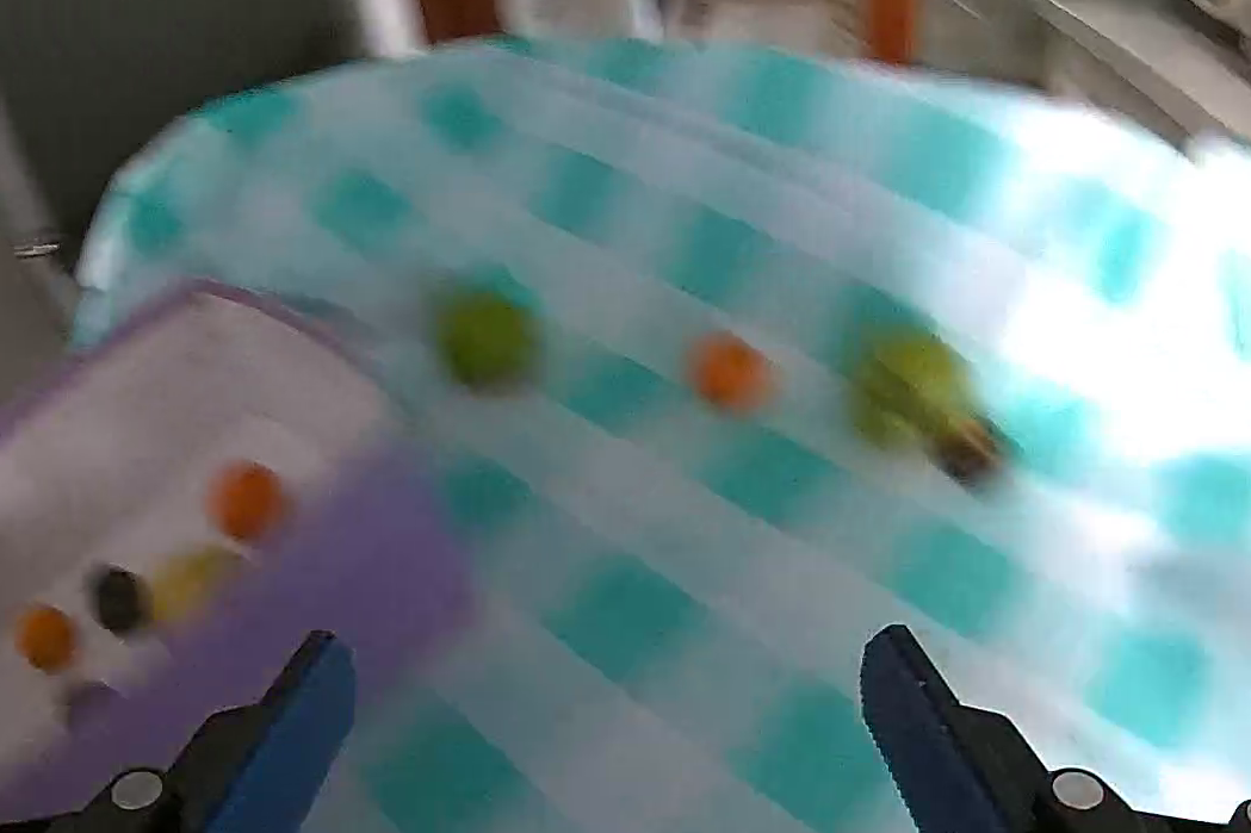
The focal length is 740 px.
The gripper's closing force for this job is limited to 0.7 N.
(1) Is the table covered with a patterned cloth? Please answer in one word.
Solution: Yes
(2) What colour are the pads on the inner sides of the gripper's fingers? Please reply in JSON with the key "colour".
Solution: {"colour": "blue"}
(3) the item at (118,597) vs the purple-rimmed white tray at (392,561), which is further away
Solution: The item at (118,597) is the farther one.
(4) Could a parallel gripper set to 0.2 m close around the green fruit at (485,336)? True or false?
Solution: true
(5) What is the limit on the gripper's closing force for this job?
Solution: The gripper's closing force is limited to 0.7 N.
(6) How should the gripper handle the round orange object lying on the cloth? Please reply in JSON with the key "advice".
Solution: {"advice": "Close the fingers gently around its sides, lift it slowly and avoid squeezing it hard."}
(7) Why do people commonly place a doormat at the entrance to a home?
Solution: A doormat allows people to wipe dirt and moisture from their shoes before they enter.
